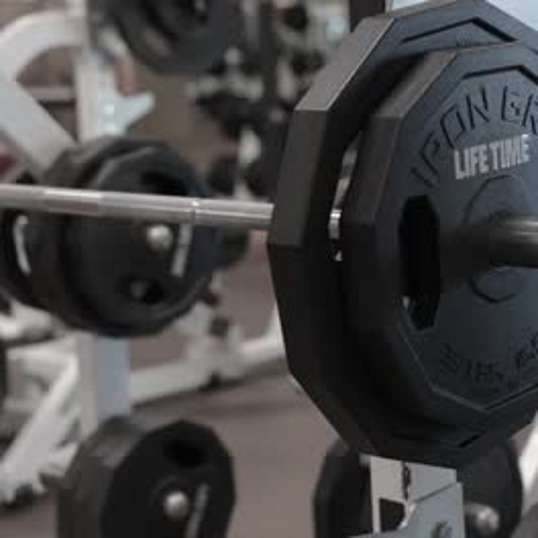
1. For this image, determine the depth of the large black weight plate at (439, 219).
Options: 1.03 meters | 1.74 meters
1.74 meters
